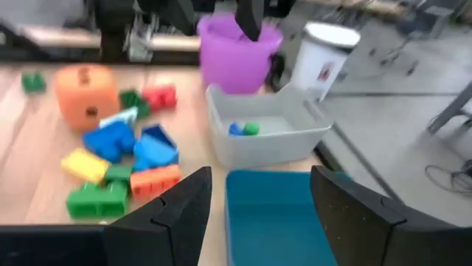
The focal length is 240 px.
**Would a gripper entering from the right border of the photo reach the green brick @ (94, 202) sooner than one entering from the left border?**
no

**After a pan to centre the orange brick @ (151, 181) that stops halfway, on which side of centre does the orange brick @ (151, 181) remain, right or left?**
left

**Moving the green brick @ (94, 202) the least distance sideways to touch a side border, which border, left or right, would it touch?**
left

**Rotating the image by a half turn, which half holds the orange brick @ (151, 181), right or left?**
right

